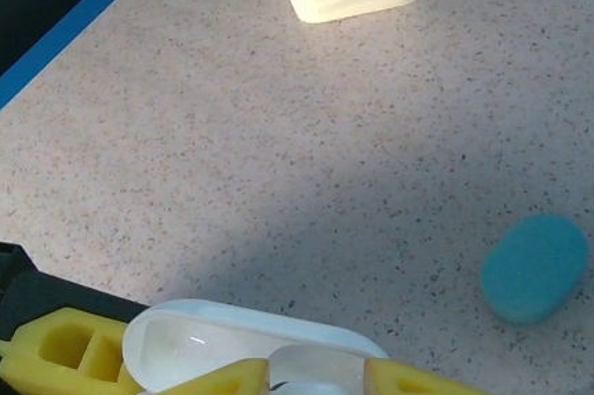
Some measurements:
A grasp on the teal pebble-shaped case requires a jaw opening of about 4.2 centimeters.
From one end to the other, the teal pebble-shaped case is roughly 6.2 centimeters.
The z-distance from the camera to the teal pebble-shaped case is 26.9 centimeters.
